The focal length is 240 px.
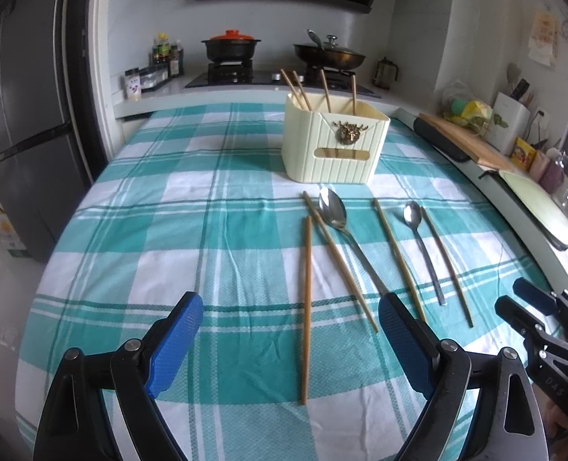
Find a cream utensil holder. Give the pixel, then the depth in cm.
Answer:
(332, 147), 35.5 cm

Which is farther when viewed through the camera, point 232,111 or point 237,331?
point 232,111

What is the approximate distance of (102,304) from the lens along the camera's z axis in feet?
0.68

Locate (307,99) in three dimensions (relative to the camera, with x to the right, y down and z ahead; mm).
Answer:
(41, -242, 397)

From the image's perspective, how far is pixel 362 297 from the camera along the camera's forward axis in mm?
241

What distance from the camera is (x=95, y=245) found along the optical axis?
10.33 inches

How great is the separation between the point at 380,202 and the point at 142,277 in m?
0.37

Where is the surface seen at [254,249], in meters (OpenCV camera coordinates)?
(-0.036, 0.023, 0.288)

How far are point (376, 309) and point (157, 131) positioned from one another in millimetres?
634

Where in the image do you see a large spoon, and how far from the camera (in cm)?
(332, 209), 33.1 cm

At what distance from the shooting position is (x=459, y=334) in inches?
8.33

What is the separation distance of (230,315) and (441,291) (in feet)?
0.85

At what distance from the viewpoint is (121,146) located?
0.69 meters

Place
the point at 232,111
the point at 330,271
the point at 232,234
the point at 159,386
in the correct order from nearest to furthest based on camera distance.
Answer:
the point at 159,386 → the point at 330,271 → the point at 232,234 → the point at 232,111

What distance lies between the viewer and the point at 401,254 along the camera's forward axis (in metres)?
0.29

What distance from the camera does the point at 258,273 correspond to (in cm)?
26.2

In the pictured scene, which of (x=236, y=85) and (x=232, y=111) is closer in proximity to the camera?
(x=232, y=111)

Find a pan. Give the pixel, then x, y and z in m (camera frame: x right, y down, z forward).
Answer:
[330, 55], at (0.180, -0.686, 0.751)

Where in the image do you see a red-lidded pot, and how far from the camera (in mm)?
(231, 45), 721 mm

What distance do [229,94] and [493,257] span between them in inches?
31.87

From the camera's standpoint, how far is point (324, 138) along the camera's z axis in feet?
1.13

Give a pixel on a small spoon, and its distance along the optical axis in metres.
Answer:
(412, 213), 0.343 metres
